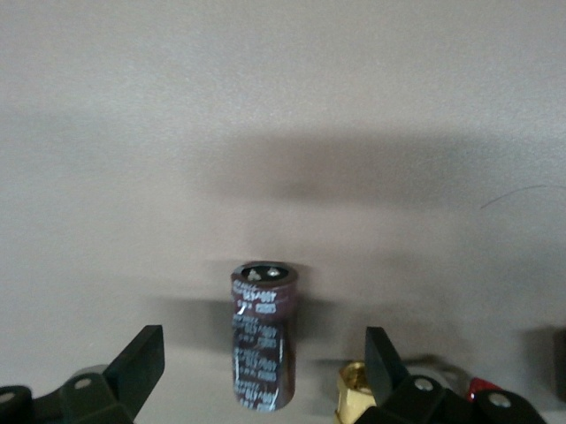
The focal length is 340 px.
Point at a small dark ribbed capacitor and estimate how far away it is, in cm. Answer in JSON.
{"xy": [263, 286], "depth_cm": 14.2}
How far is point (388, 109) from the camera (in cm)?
14.8
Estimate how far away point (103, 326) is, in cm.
18.3
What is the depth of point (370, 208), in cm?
15.8
